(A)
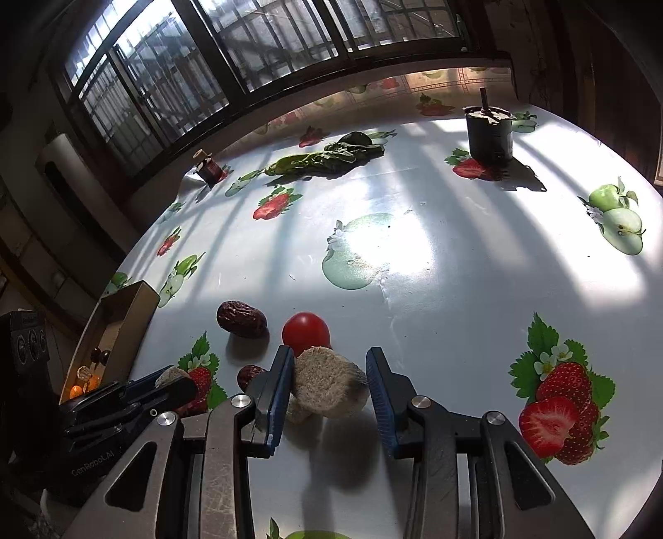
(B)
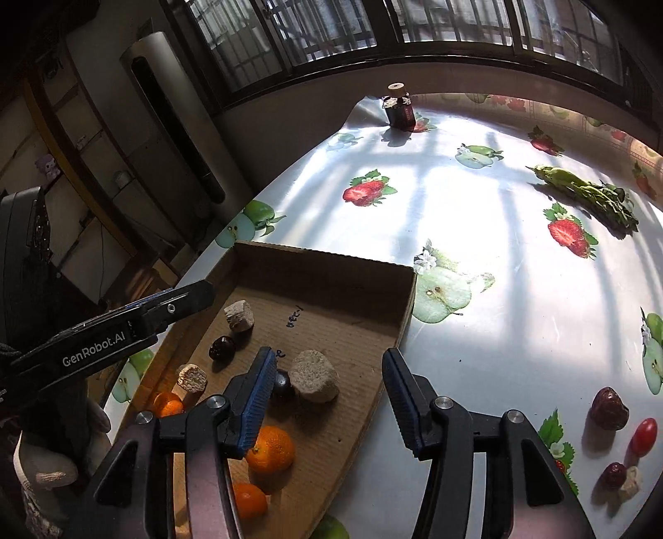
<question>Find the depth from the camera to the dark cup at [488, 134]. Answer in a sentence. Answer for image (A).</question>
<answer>The z-distance from the camera to the dark cup at [488, 134] is 200 mm.</answer>
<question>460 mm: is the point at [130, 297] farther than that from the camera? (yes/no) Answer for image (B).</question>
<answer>Yes</answer>
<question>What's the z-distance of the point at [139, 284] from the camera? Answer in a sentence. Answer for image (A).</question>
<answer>The point at [139, 284] lies at roughly 284 mm from the camera.</answer>
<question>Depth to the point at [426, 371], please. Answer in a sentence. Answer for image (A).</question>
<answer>From where the picture was taken, the point at [426, 371] is about 130 mm away.</answer>
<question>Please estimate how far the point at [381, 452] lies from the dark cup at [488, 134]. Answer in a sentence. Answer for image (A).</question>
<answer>The straight-line distance between the point at [381, 452] and the dark cup at [488, 134] is 306 mm.</answer>
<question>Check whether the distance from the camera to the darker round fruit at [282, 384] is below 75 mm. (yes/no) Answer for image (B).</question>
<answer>No</answer>
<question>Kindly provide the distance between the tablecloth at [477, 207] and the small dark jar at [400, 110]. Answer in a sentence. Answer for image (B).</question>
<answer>The Euclidean distance from the tablecloth at [477, 207] to the small dark jar at [400, 110] measures 298 mm.</answer>
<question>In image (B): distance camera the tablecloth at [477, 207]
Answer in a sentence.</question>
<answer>The camera is separated from the tablecloth at [477, 207] by 242 mm.</answer>
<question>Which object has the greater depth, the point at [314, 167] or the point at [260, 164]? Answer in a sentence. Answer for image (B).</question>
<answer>Measured from the camera, the farther of the point at [314, 167] and the point at [260, 164] is the point at [260, 164].</answer>
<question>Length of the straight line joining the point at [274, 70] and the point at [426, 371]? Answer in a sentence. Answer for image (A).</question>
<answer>The 3D distance between the point at [274, 70] and the point at [426, 371] comes to 1447 mm.</answer>
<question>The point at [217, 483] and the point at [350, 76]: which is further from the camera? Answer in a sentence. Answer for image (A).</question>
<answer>Out of the point at [217, 483] and the point at [350, 76], the one further from the camera is the point at [350, 76].</answer>
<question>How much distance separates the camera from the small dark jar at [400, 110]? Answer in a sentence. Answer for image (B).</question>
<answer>The range from the camera to the small dark jar at [400, 110] is 395 mm.</answer>
